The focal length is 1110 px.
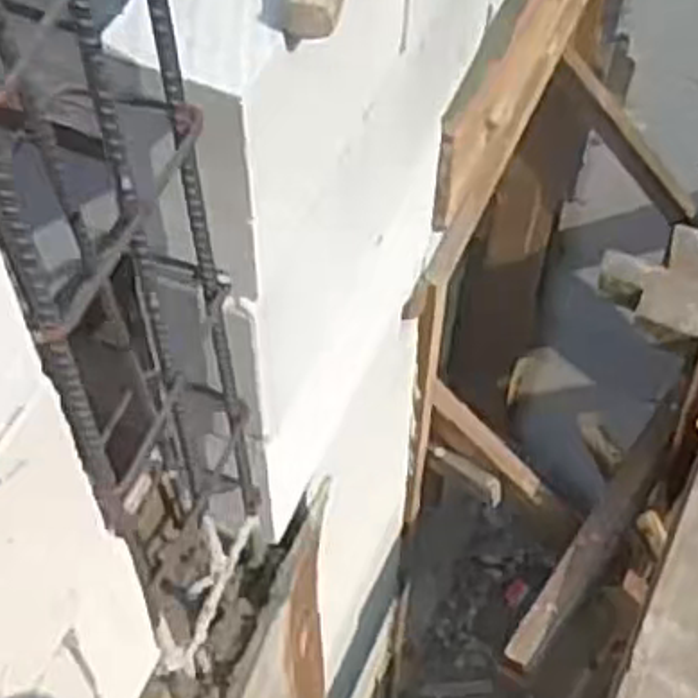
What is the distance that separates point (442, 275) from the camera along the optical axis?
155.3 centimetres

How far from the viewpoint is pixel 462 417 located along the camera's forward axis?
1.835 m

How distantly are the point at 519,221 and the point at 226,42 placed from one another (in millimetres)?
2086

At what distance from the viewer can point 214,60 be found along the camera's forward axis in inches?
27.47

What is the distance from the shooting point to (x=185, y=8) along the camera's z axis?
72.6 cm

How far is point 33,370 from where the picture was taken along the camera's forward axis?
54.4cm

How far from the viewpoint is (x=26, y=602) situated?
0.616 meters

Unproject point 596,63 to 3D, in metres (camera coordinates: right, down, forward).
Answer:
(0.502, -0.567, 2.299)

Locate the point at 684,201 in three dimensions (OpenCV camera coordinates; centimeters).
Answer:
(75.0, -32.1, 249.7)

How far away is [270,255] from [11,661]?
1.149 ft

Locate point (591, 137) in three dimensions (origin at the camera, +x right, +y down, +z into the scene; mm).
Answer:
(535, -458, 2489)

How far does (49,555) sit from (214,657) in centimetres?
48.9

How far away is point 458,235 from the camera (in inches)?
61.73

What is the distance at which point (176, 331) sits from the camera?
87.6 cm

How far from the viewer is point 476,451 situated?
1863 mm
